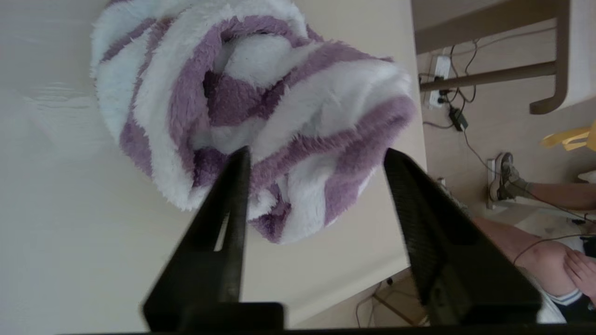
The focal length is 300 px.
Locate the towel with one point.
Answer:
(260, 107)

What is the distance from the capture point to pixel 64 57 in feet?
0.540

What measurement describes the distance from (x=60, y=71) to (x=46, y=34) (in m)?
0.020

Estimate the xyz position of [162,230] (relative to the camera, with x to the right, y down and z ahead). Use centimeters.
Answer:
(-9.1, 4.1, 19.7)

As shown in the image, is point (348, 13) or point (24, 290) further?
point (348, 13)

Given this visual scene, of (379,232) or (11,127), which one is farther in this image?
(379,232)

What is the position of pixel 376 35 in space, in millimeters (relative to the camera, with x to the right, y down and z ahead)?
(66, -115, 257)

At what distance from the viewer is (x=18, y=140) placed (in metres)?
0.161

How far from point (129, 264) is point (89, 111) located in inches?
3.84

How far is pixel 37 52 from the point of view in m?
0.160

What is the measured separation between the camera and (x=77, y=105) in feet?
0.559

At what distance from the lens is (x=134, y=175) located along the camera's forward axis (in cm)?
18.7

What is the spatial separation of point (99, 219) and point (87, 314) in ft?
0.198

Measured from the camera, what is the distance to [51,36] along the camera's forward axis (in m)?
0.161

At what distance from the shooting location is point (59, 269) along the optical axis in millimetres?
176

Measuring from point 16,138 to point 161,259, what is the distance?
0.106m

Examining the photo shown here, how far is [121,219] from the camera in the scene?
18.7cm
